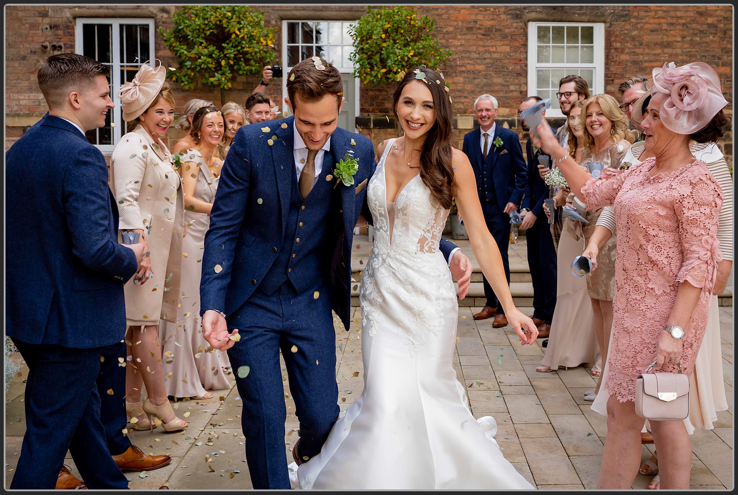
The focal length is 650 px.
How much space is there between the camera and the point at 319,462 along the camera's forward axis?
311cm

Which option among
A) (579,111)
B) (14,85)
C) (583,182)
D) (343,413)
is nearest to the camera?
(583,182)

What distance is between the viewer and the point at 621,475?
3.10 metres

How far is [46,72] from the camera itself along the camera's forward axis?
9.47 ft

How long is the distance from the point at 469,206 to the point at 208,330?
141cm

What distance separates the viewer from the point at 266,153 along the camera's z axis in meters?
2.91

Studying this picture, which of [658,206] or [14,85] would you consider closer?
[658,206]

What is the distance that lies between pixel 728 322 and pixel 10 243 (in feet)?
23.9

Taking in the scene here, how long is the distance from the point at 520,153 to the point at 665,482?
4.90 meters

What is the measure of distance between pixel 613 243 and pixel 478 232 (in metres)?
1.78

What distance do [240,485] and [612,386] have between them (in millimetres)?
2015

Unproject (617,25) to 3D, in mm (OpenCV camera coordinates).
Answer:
(4522, -4041, 11781)

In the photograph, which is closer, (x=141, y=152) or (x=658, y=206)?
(x=658, y=206)

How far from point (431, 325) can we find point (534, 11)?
33.2 ft

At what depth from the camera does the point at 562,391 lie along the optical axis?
5.08 meters

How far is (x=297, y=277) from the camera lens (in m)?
2.98

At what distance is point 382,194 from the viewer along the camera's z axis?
325 cm

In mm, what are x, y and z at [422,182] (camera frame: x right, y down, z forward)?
(265, -326, 3236)

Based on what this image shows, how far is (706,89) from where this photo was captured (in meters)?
2.73

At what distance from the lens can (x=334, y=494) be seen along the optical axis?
9.67 feet

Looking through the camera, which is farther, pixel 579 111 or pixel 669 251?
pixel 579 111

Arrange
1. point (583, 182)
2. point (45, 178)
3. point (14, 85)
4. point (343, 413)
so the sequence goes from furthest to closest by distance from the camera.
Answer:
point (14, 85), point (343, 413), point (583, 182), point (45, 178)

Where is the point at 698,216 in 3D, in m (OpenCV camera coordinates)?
(1.40, -0.13, 2.76)
